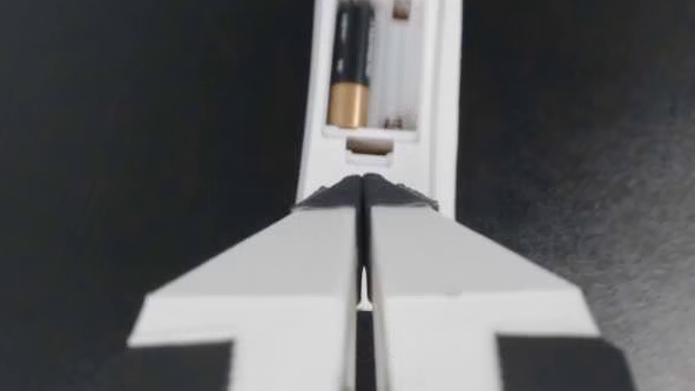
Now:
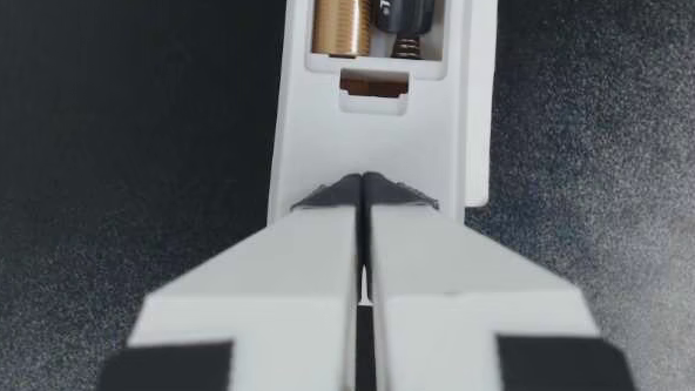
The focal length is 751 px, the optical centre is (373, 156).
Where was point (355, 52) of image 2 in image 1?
[356, 125]
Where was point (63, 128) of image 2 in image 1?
[144, 185]
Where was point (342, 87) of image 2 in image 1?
[347, 148]
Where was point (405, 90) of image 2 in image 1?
[391, 151]
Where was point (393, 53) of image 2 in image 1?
[383, 126]
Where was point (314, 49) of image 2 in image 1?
[328, 122]
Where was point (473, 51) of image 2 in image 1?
[441, 130]
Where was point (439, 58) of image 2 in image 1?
[415, 128]
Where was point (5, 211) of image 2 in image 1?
[97, 245]
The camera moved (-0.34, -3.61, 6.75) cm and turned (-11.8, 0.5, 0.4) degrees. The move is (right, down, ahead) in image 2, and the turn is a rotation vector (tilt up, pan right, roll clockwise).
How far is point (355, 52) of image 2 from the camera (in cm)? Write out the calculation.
Match in image 1: (356, 125)
Lens distortion: small
With the camera's turn undone = (356, 125) rotated by (11.8, -0.5, -0.4) degrees = (348, -33)
Disparity in y = -33 - 52 = -85 px
Pixels from centre = -33 - 156 = -189 px
Depth = (focal length * move down - pixels from centre * move ahead) / disparity = (751 * (-3.61) - (-189) * 6.75) / (-85) = (-2711.11 - (-1275.75)) / (-85) = -1435.36 / (-85) = 16.9 cm
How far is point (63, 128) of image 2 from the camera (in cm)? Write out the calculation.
Match in image 1: (144, 185)
Lens distortion: small
With the camera's turn undone = (144, 185) rotated by (11.8, -0.5, -0.4) degrees = (133, 31)
Disparity in y = 31 - 128 = -97 px
Pixels from centre = 31 - 156 = -125 px
Depth = (focal length * move down - pixels from centre * move ahead) / disparity = (751 * (-3.61) - (-125) * 6.75) / (-97) = (-2711.11 - (-843.75)) / (-97) = -1867.36 / (-97) = 19.3 cm
